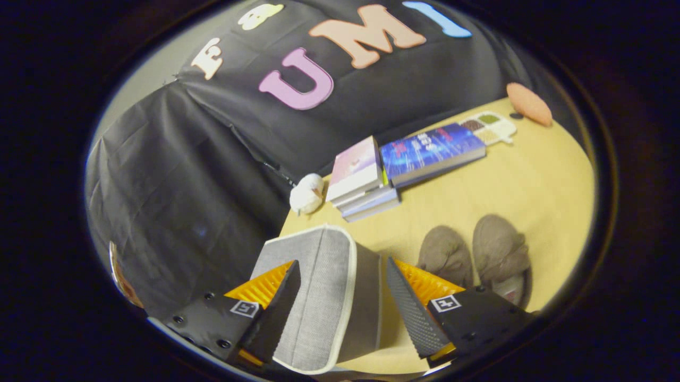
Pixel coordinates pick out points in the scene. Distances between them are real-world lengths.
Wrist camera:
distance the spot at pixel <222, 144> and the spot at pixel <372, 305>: 96.5cm
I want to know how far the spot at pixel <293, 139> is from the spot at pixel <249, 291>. 85.6cm
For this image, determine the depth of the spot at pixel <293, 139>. 81.0cm
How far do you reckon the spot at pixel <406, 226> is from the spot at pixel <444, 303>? 31.8cm
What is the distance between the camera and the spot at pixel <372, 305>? 24.0cm
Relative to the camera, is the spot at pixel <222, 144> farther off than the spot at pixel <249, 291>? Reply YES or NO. YES
